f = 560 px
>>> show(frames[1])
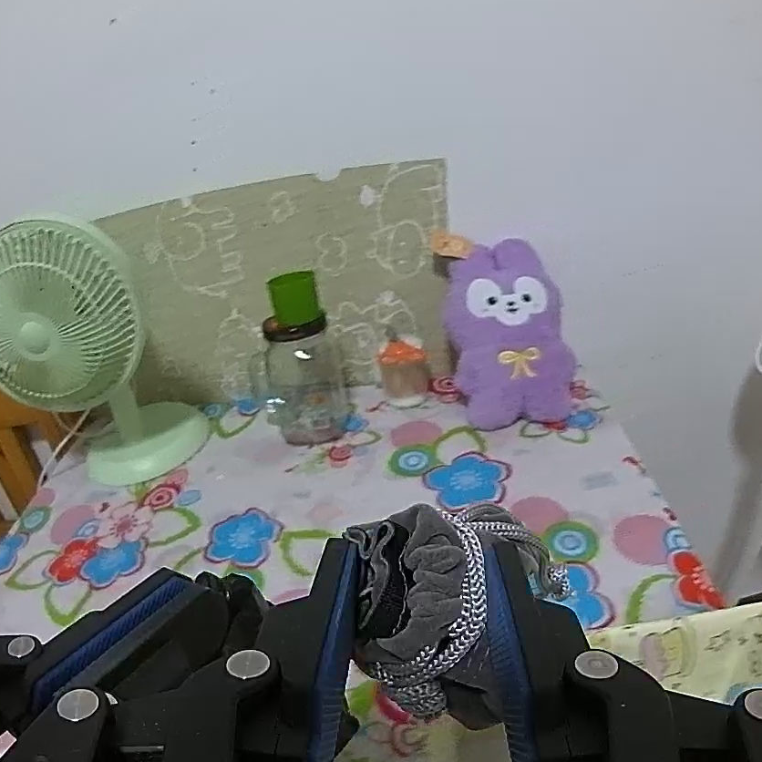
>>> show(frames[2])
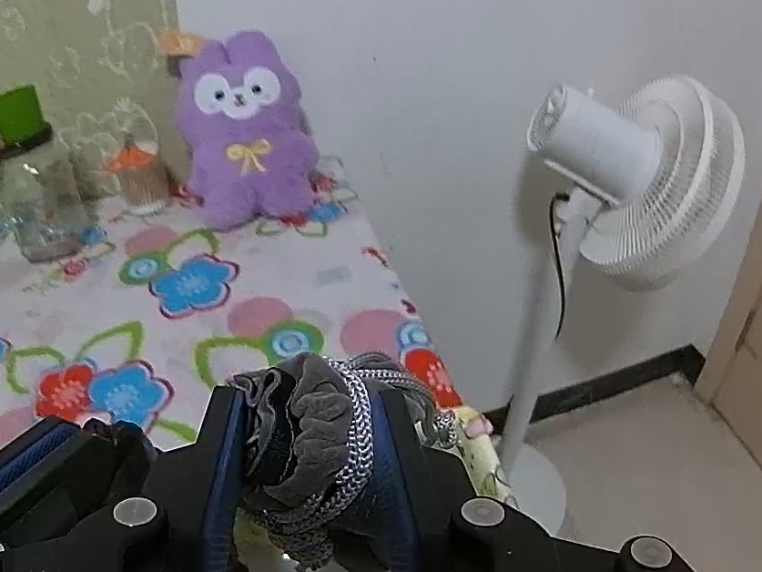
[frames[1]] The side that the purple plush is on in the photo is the right.
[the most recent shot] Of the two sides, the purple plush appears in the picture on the left.
